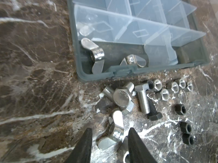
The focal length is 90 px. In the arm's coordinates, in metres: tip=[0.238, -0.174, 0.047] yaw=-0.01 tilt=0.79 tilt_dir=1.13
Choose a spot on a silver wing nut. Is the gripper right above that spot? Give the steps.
Silver wing nut: at (111, 134)
Going straight down, the gripper lands at: (97, 125)
Error right in the image ≈ 0.018 m
Error up in the image ≈ -0.010 m
Image right, in the arm's axes = (cos(yaw), sin(yaw)) = (cos(-0.01), sin(-0.01)) = (1.000, -0.010)
Image up, in the arm's axes = (-sin(yaw), cos(yaw)) = (0.010, 1.000)
Move = error right × image right + error up × image up = 0.018 × (1.000, -0.010) + (-0.010) × (0.010, 1.000) = (0.018, -0.010) m
New position = tip + move = (0.238, -0.174) + (0.018, -0.010) = (0.256, -0.184) m
Length of the move = √(0.018² + (-0.010)²) = 0.021 m
Lined up (within 0.02 m)? 0.021 ≥ 0.02, so no
